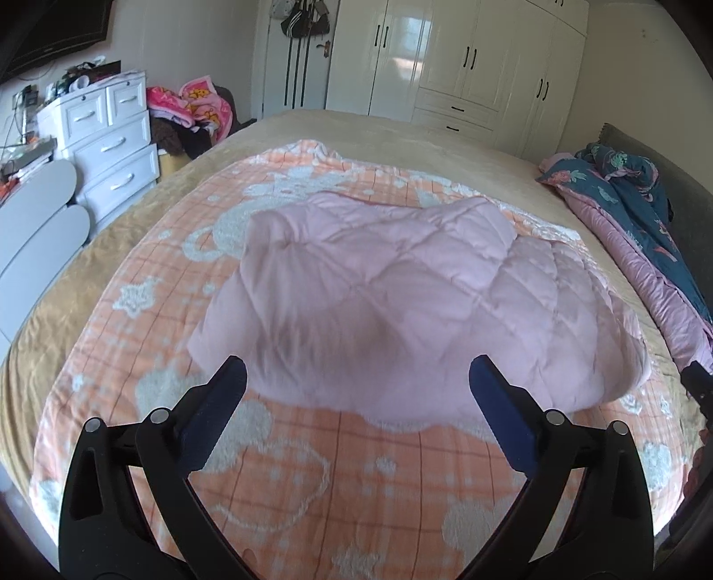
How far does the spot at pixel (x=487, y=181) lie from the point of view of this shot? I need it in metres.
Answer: Approximately 0.815 m.
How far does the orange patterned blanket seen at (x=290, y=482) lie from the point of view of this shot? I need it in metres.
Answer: Approximately 0.170 m.
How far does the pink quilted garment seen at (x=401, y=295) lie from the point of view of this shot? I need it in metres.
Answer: Approximately 0.201 m.
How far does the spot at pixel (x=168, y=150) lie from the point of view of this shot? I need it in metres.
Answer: Approximately 1.057 m.
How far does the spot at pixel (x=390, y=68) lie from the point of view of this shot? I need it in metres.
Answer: Approximately 1.849 m.
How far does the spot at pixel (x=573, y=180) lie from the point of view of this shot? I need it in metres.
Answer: Approximately 0.861 m.
